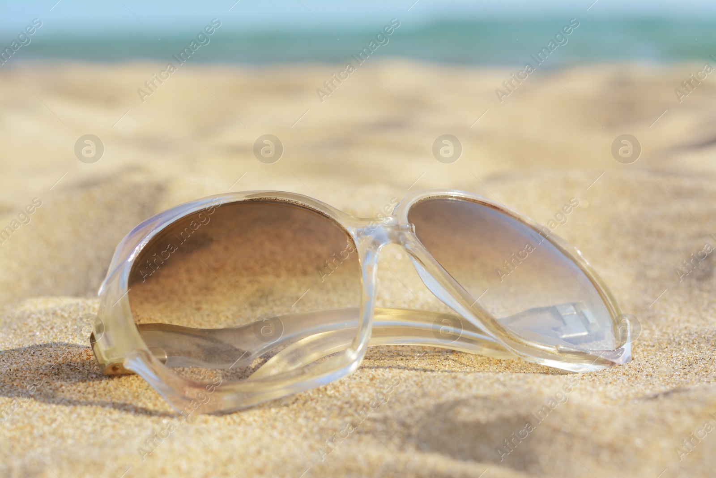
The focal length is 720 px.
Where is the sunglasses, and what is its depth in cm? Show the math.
Location: (318, 293)
Edges: (103, 302), (606, 289)
Size in pixels = sqrt((606 - 103)^2 + (302 - 289)^2) = 503 px
Actual size ≈ 13.3 cm
Depth = focal length * actual size / size in pixels = 720 * 13.3 / 503 = 19.0 cm
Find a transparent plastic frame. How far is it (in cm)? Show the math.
Location: (365, 319)
Edges: (95, 323), (614, 302)
Size in pixels = sqrt((614 - 95)^2 + (323 - 302)^2) = 519 px
Actual size ≈ 13.3 cm
Depth = focal length * actual size / size in pixels = 720 * 13.3 / 519 = 18.5 cm
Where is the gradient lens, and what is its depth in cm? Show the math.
Location: (243, 288)
Edges: (133, 316), (356, 258)
Size in pixels = sqrt((356 - 133)^2 + (316 - 258)^2) = 230 px
Actual size ≈ 6.1 cm
Depth = focal length * actual size / size in pixels = 720 * 6.1 / 230 = 19.1 cm
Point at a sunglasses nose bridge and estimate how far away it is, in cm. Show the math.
Location: (388, 233)
Edges: (358, 234), (415, 232)
Size in pixels = sqrt((415 - 358)^2 + (234 - 232)^2) = 57 px
Actual size ≈ 1.5 cm
Depth = focal length * actual size / size in pixels = 720 * 1.5 / 57 = 18.9 cm
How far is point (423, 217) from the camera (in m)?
0.200
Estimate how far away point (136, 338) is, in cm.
16.7
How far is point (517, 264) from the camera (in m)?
0.206
